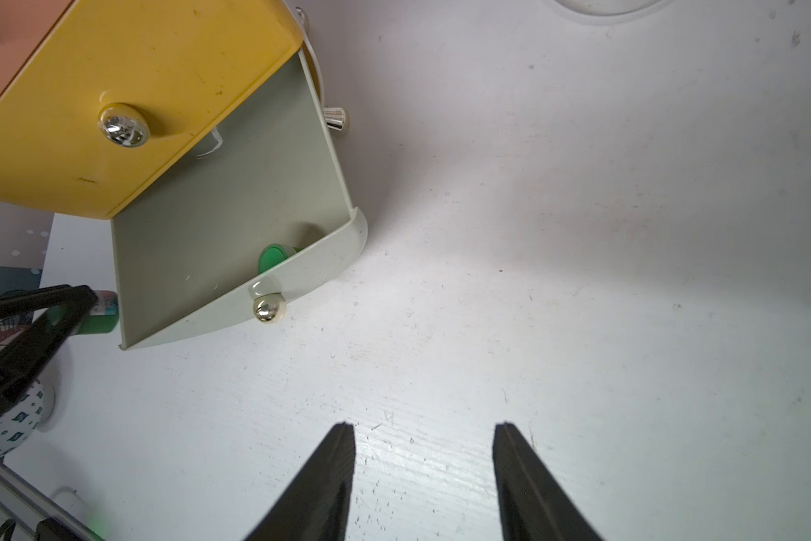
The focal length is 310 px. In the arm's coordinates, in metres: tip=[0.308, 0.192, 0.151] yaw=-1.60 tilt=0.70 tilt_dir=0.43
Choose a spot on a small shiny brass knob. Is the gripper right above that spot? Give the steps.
Small shiny brass knob: at (123, 126)
Spot straight below the gripper: (489, 367)
Gap right in the image: about -0.188 m
Gap up in the image: about 0.135 m
Image right, in the arm's axes = (cos(yaw), sin(yaw)) = (cos(-1.60), sin(-1.60)) = (-0.029, -1.000)
Image up, in the arm's axes = (-sin(yaw), cos(yaw)) = (1.000, -0.029)
Move = gap right * image right + gap up * image up = -0.188 * (-0.029, -1.000) + 0.135 * (1.000, -0.029) = (0.140, 0.184) m
New position = tip + move = (0.308, 0.192) + (0.140, 0.184) = (0.448, 0.376) m
Length of the move = sqrt(0.140^2 + 0.184^2) = 0.231 m
Lined up (within 0.02 m)? 0.231 >= 0.02, so no
